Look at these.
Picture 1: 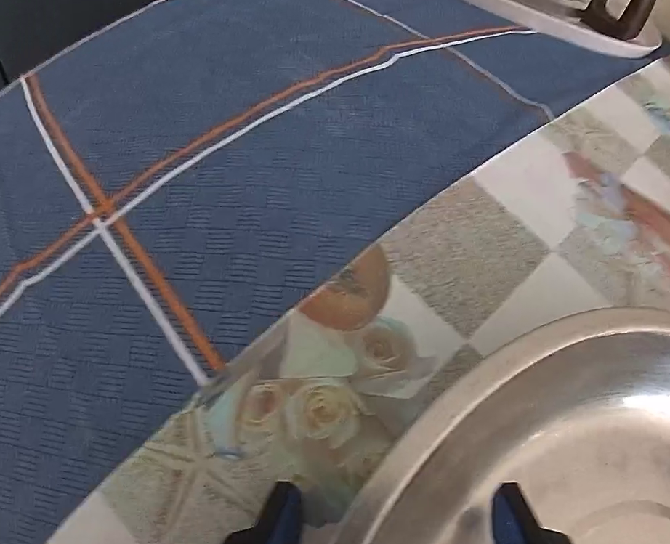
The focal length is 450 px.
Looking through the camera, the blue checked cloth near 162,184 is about 18.0 cm away.
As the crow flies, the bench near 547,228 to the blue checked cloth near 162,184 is 16.4 cm.
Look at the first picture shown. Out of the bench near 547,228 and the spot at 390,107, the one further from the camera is the spot at 390,107.
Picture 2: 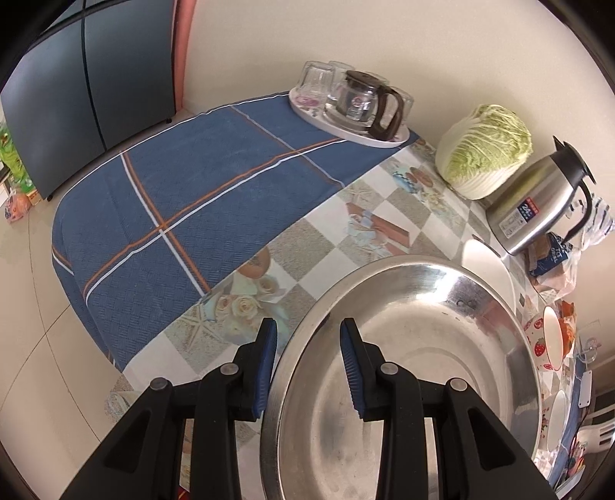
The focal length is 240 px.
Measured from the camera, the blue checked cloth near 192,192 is 24.5 cm away.
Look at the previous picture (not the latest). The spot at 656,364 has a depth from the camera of 11.9 cm.
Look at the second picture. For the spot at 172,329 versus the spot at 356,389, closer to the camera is the spot at 356,389.
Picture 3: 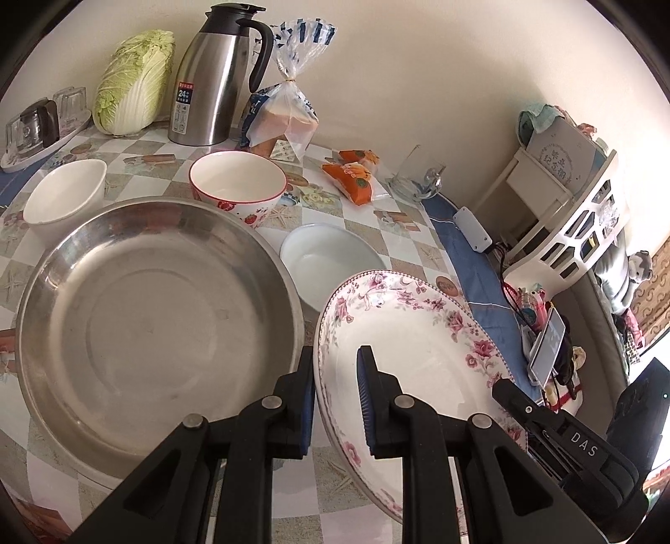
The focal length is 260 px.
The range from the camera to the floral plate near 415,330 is 19.0 cm.
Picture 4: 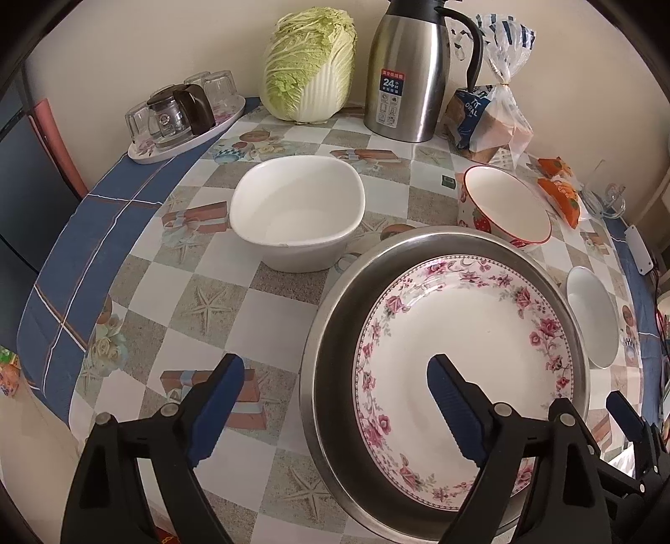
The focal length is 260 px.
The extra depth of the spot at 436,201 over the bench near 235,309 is 7.1 cm.
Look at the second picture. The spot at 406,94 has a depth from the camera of 37.9 cm.
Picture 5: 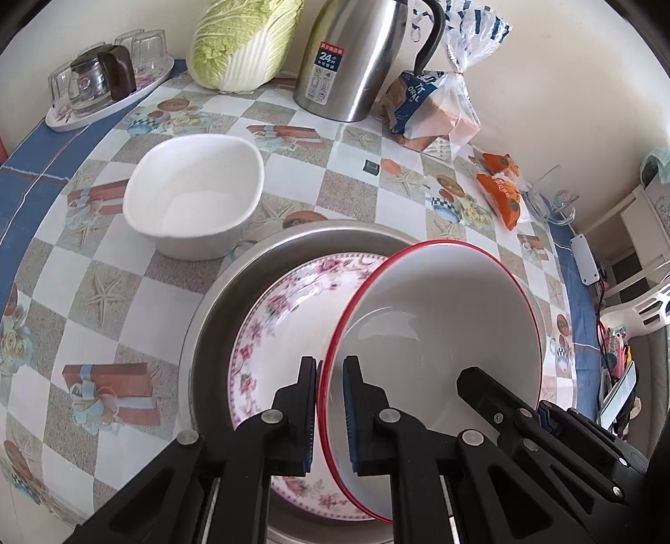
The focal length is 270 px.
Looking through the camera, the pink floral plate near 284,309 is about 17.4 cm away.
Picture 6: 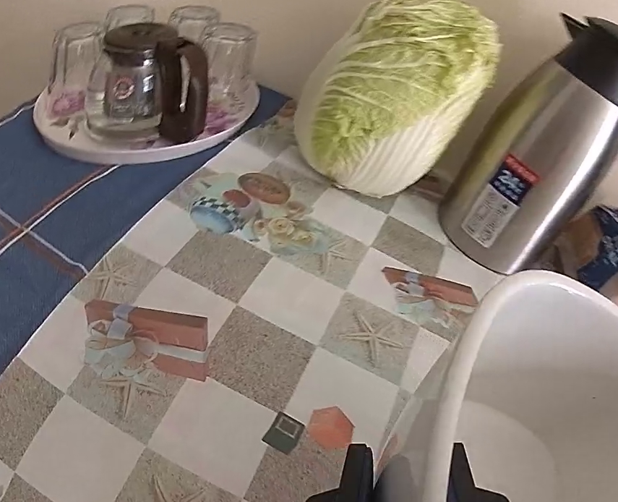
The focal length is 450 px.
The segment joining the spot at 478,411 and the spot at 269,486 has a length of 15.0 cm.
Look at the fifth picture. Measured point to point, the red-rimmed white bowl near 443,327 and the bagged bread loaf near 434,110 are 30.3 cm apart.
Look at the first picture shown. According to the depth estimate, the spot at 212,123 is 20.2 cm from the camera.
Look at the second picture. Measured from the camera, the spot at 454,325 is 16.2 cm away.
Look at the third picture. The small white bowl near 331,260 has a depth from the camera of 27.7 cm.
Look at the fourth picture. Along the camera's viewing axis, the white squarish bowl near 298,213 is 26.7 cm out.
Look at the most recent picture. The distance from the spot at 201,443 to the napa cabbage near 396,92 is 29.8 cm.
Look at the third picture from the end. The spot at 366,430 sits 12.2 cm from the camera.
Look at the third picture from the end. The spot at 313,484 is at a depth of 15.1 cm.
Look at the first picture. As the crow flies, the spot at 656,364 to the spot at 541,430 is 4.8 cm.
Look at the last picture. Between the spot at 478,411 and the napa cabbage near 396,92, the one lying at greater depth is the napa cabbage near 396,92.
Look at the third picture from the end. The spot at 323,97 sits 30.9 cm from the camera.
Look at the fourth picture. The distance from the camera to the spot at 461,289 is 18.4 cm.
